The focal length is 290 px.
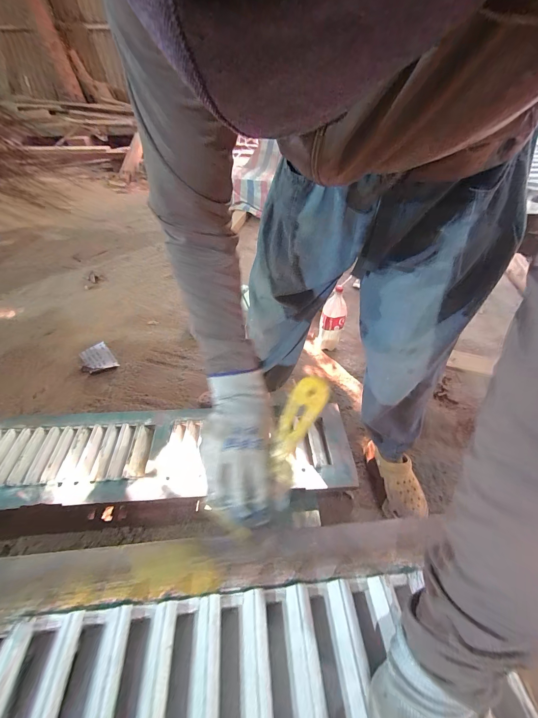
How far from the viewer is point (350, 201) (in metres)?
0.440

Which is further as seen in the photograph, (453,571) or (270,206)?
(270,206)

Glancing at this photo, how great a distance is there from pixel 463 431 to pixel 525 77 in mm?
1124

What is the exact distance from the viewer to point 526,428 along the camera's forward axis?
0.456 feet

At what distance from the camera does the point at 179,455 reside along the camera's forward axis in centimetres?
80.8

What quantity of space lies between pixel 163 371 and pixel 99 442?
0.400m

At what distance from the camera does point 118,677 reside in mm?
240

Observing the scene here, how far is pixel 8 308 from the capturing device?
1.434 metres

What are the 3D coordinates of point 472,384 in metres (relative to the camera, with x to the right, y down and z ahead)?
(0.780, 0.097, 1.114)

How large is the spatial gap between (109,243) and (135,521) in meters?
1.799

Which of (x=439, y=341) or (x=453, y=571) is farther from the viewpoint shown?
(x=439, y=341)

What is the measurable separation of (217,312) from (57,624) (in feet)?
1.102

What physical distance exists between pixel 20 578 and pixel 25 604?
0.028 metres

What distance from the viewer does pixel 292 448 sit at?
1.073ft

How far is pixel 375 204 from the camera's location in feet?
1.413

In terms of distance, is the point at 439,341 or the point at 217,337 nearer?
the point at 217,337

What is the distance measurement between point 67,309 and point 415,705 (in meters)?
1.743

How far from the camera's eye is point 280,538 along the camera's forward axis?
324 mm

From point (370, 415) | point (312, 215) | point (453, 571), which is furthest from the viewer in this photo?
point (370, 415)

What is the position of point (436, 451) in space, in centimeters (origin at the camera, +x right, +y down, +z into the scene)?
(54.4, 30.1, 94.6)

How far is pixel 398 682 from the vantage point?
0.222 m

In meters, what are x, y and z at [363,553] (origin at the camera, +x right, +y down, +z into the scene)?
(0.104, 0.212, 0.318)

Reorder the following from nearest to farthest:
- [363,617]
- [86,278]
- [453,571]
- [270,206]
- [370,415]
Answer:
1. [453,571]
2. [363,617]
3. [270,206]
4. [370,415]
5. [86,278]
